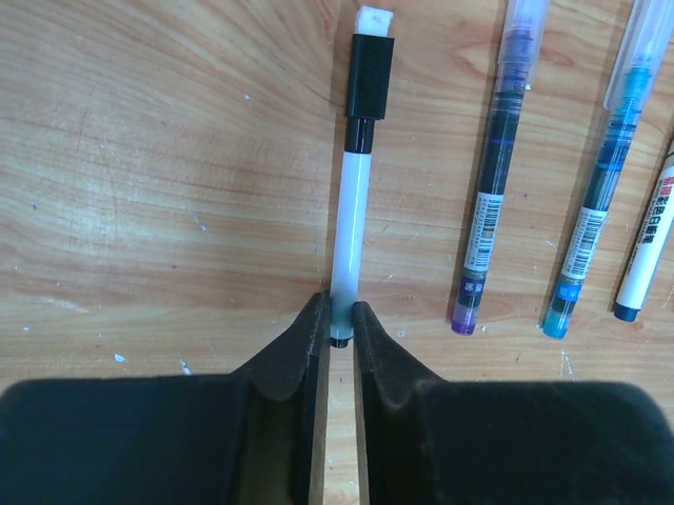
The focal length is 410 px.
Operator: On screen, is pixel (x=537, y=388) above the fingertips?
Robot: no
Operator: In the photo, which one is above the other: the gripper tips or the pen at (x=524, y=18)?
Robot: the pen at (x=524, y=18)
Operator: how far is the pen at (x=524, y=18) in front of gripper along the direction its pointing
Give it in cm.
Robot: 6.3
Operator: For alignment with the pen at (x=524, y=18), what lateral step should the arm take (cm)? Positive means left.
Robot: -5.8
